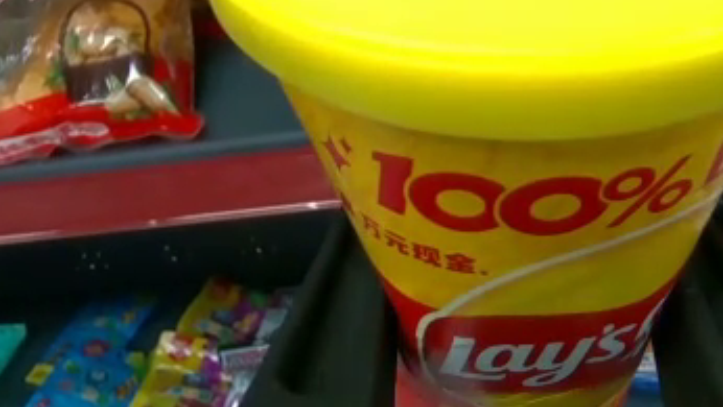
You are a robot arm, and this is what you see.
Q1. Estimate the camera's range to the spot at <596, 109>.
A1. I'd estimate 4.7 cm.

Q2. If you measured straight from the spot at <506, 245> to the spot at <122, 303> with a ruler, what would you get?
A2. They're about 95.3 cm apart.

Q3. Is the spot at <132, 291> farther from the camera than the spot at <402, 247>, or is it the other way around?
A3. It would be the spot at <132, 291>.

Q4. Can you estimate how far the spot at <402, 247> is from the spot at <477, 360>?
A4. Looks like 2.3 cm.

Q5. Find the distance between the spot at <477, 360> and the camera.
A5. I'd estimate 8.5 cm.

